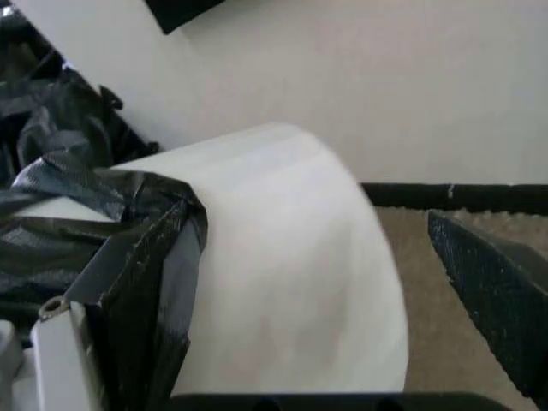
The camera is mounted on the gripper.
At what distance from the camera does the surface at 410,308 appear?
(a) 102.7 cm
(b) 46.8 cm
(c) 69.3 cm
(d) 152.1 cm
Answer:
(b)
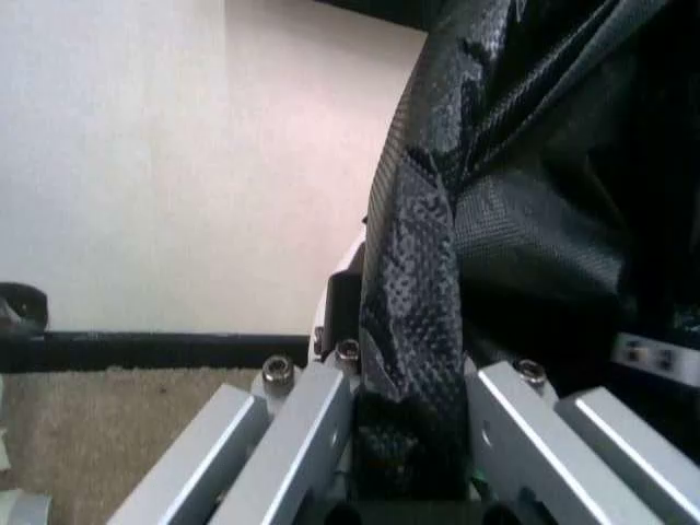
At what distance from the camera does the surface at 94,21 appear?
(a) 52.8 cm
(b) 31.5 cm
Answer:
(b)
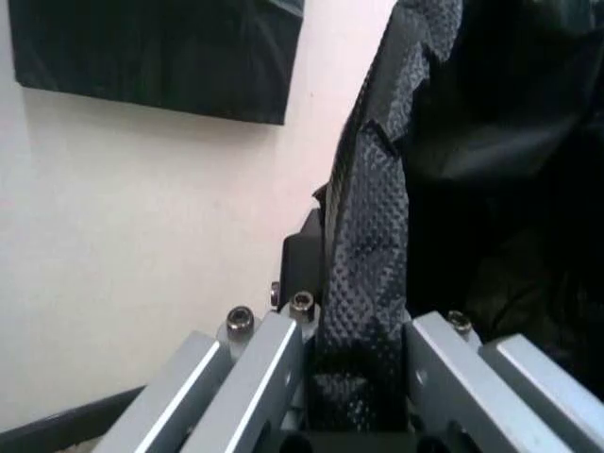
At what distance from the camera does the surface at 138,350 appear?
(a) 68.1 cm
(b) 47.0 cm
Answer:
(b)
